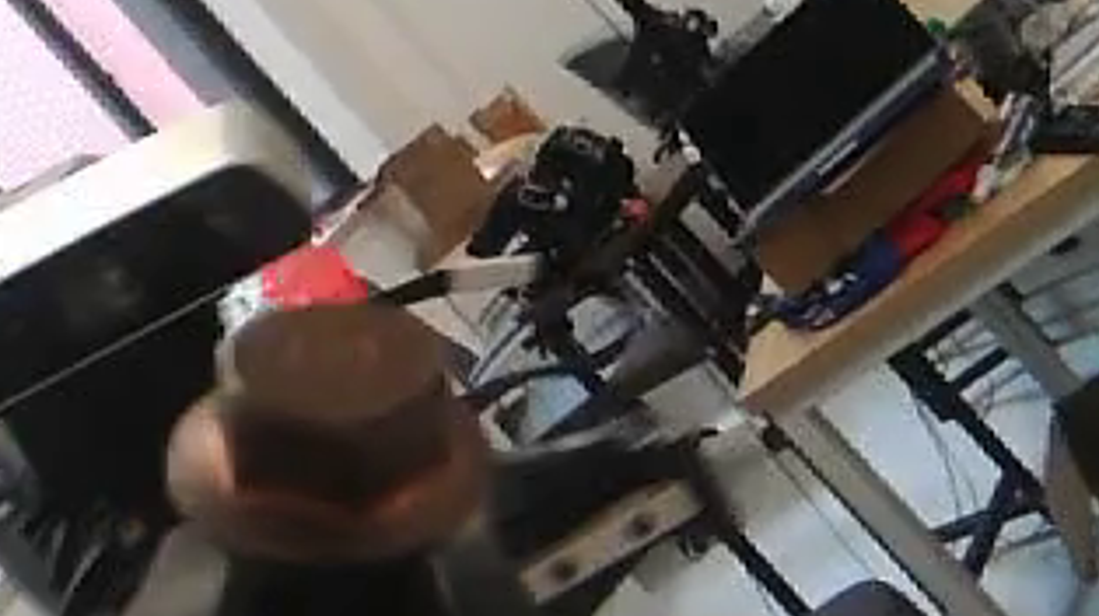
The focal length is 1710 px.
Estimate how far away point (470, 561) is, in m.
0.107
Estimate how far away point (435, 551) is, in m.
0.103
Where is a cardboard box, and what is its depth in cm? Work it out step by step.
Position in the image: (813, 236)
Endpoints: (766, 273), (979, 108)
Size in pixels = √((979 - 766)² + (273 - 108)²) = 269 px
Actual size ≈ 29.1 cm
Distance from the camera = focal length · actual size / size in pixels = 1710 · 29.1 / 269 = 185.0 cm
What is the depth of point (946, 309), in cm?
178.9
